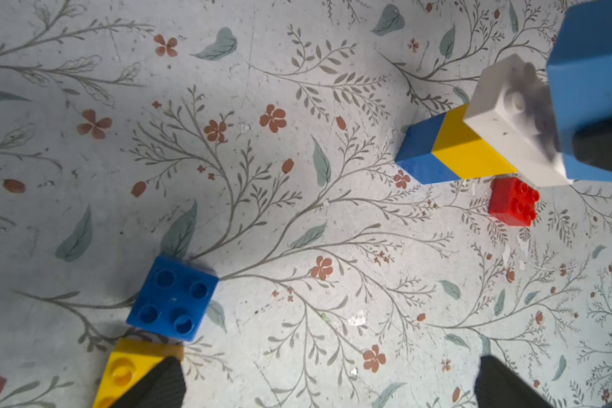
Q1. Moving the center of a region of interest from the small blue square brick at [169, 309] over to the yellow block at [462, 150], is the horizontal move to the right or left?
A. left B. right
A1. B.

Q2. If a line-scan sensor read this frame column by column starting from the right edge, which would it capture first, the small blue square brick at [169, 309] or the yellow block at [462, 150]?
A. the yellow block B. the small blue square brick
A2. A.

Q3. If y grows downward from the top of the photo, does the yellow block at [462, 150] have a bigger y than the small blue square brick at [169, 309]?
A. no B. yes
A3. A.

